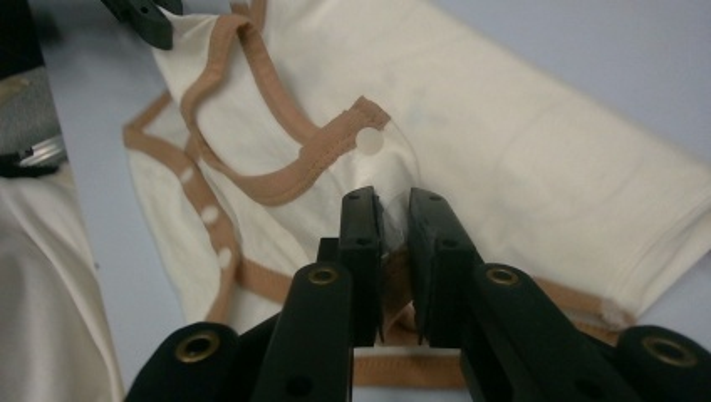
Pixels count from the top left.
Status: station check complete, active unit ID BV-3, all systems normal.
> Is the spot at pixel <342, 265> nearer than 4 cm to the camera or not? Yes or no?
no
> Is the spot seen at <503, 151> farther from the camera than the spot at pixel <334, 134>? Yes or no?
yes
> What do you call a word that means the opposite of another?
An antonym
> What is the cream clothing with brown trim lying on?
It is lying on a pale, flat surface.
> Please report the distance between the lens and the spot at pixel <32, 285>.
19.0 cm
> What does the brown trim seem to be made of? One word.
Fabric
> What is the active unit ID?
BV-3
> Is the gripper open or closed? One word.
Closed
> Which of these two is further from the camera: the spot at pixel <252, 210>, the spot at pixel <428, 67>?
the spot at pixel <428, 67>
